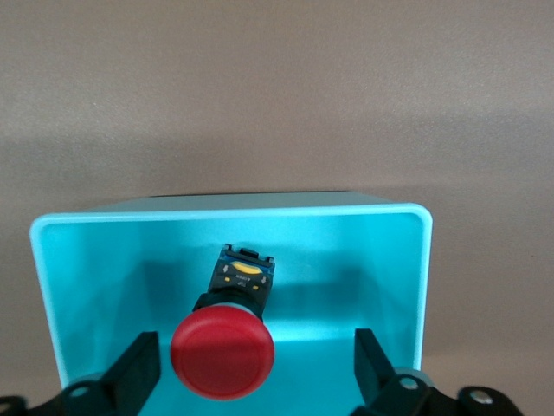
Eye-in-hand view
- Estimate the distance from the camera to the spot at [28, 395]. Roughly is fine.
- Around 8in
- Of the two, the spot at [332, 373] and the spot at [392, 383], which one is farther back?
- The spot at [332, 373]
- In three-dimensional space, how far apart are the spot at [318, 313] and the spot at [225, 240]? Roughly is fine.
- Around 3in
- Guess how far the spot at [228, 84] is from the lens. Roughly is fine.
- Around 7in
